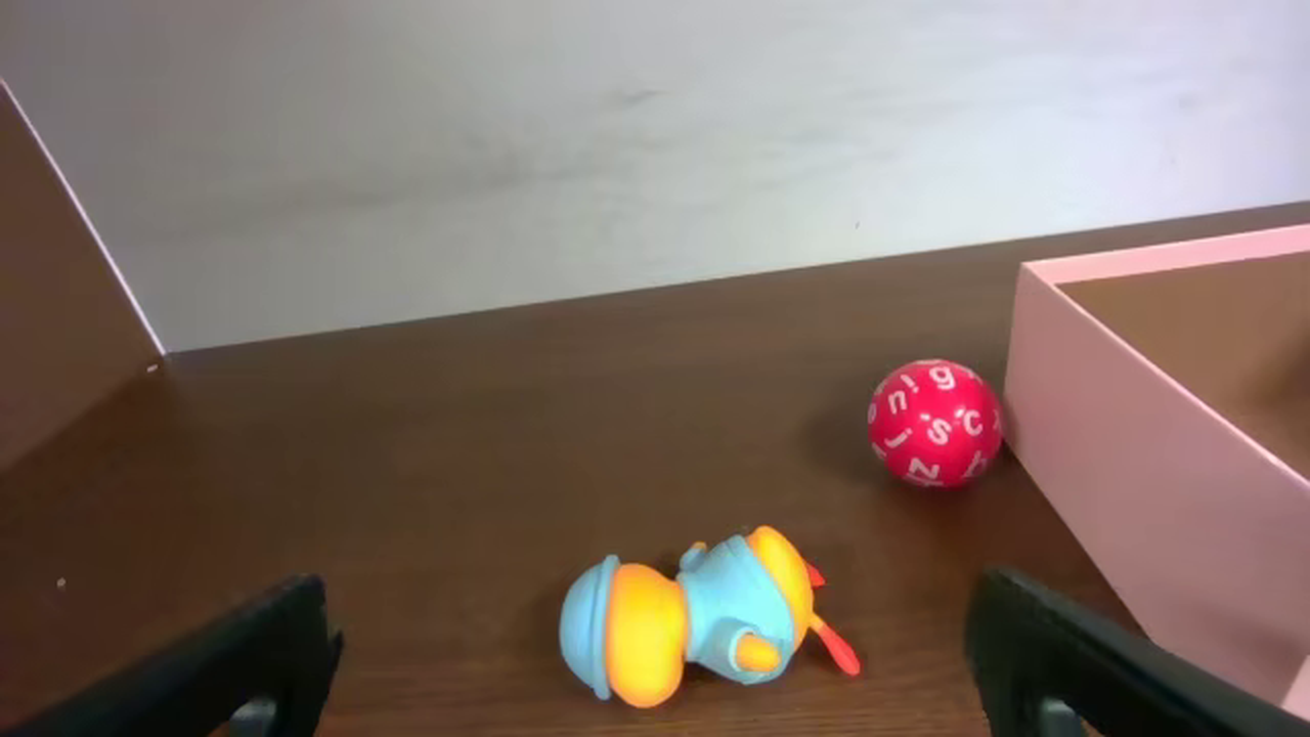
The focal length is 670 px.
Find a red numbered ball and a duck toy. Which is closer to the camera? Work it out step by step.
Red numbered ball: pixel (934, 408), depth ≈ 31.9 cm
Duck toy: pixel (725, 617), depth ≈ 24.9 cm
Comparison: 24.9 < 31.9
Closer: duck toy
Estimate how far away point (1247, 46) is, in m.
0.520
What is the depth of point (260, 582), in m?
0.362
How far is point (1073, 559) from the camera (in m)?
0.291
